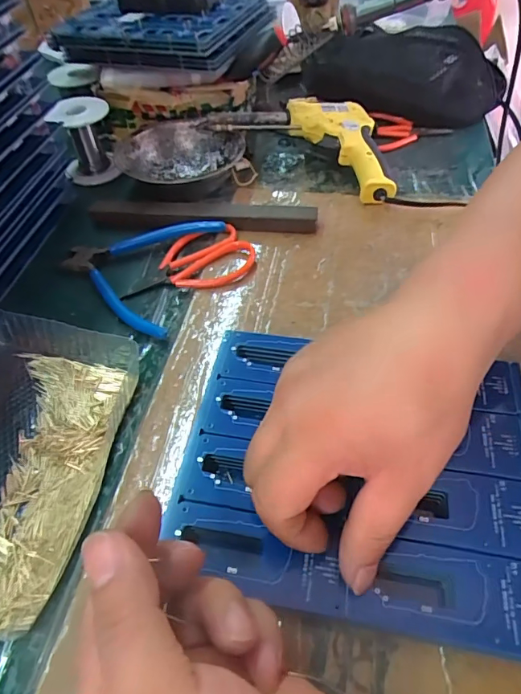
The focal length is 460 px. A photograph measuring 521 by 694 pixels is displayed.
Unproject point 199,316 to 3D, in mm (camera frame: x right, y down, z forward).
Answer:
(-47, -24, 358)

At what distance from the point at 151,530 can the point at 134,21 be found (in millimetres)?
520

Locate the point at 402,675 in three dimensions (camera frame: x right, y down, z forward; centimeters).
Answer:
(6.4, 14.9, 20.8)

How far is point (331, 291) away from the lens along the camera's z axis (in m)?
0.37

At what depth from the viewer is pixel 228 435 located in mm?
269

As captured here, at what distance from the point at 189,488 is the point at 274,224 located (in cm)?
25.3

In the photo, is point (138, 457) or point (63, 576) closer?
point (63, 576)

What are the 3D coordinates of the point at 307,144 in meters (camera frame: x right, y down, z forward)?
(0.052, -0.223, 0.504)

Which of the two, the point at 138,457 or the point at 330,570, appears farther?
the point at 138,457

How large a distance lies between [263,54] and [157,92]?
116 mm

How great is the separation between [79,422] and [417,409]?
8.37 inches

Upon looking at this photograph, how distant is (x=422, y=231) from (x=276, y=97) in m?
0.33

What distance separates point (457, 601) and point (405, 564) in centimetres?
2.6

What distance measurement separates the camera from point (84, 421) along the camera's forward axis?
0.30 meters

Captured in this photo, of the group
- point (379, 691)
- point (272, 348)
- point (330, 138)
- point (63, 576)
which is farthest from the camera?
point (330, 138)

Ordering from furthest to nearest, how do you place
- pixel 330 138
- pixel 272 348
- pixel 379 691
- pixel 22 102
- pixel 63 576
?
1. pixel 330 138
2. pixel 22 102
3. pixel 272 348
4. pixel 63 576
5. pixel 379 691

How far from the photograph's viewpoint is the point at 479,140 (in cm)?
51.5

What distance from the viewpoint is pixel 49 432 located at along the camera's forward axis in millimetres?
289

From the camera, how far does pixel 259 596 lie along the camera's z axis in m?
0.21

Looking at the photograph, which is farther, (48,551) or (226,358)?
(226,358)

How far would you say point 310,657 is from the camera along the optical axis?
0.702 ft

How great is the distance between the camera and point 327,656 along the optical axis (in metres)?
0.21

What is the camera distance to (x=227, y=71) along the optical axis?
0.48 metres
